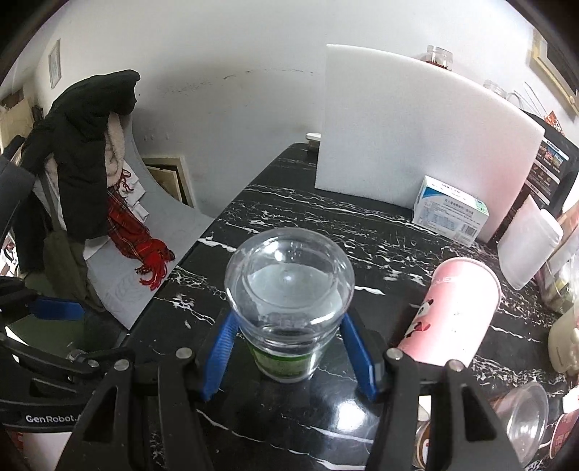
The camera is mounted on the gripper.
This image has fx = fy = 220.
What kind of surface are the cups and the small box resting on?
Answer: They are on a shiny tabletop with a dark marble pattern.
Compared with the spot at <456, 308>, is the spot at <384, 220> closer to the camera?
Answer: no
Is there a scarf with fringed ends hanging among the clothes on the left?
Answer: Yes, there is.
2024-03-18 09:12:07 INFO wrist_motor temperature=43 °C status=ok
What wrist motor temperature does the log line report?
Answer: The log line reports a wrist motor temperature of 43 °C.
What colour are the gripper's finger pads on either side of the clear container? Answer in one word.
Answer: Blue
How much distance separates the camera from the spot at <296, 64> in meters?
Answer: 0.411
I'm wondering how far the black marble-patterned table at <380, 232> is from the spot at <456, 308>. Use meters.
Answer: 0.186
